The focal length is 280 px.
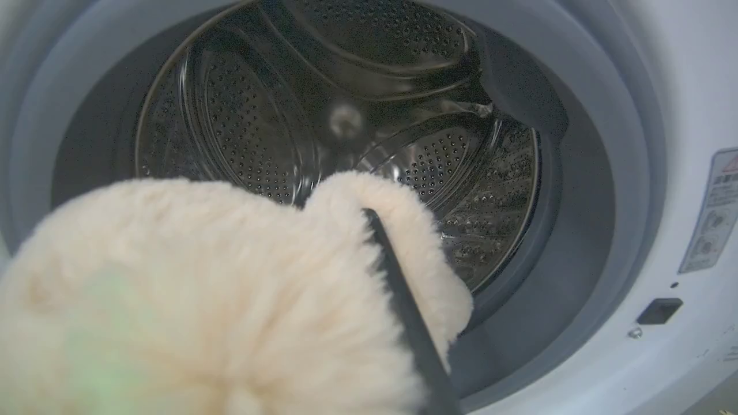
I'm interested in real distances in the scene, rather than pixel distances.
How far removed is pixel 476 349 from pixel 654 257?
0.156 meters

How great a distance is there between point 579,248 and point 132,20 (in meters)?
0.251

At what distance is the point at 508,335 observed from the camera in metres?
0.226

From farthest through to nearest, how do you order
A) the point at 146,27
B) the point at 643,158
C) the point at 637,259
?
the point at 637,259 → the point at 643,158 → the point at 146,27

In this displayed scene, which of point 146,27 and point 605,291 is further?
point 605,291

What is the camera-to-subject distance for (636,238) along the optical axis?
0.139 metres

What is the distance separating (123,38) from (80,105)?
1.26 inches

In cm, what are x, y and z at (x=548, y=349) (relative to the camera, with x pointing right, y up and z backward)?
(13.0, -10.4, -19.1)

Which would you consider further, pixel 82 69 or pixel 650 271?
pixel 650 271

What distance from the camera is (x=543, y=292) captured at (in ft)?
0.690

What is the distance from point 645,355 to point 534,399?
7.8 centimetres

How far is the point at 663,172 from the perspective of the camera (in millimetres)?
110

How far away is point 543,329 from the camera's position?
201 mm

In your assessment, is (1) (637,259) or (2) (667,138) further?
(1) (637,259)

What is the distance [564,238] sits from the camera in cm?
19.9

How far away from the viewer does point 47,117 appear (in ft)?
0.302

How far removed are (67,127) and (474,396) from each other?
29.2 centimetres

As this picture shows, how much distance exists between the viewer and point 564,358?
0.178 m

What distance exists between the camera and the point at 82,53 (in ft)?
0.272

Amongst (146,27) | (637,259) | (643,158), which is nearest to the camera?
(146,27)

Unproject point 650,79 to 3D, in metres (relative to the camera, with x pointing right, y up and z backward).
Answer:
(0.097, 0.041, -0.089)

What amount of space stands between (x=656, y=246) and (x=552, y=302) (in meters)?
0.092

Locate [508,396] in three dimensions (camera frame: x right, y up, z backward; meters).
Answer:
(0.107, -0.144, -0.202)
